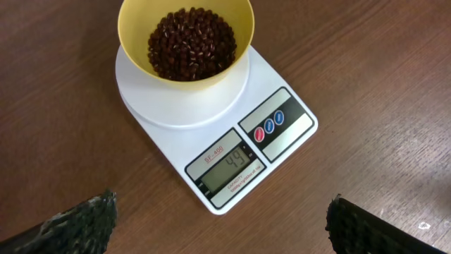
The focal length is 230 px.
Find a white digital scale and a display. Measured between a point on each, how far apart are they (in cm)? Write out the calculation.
White digital scale: at (227, 129), depth ≈ 24.3 cm
Display: at (235, 161), depth ≈ 23.9 cm
Difference in the image plane ≈ 3.4 cm
Depth difference = 24.3 − 23.9 = 0.4 cm
Total distance = √(difference in the image plane² + depth difference²) = √(3.4² + 0.4²) = 3.4 cm
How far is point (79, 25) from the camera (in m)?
0.293
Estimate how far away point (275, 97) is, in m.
0.252
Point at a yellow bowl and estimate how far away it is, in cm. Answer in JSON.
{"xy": [141, 13], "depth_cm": 21.9}
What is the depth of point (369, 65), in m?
0.285
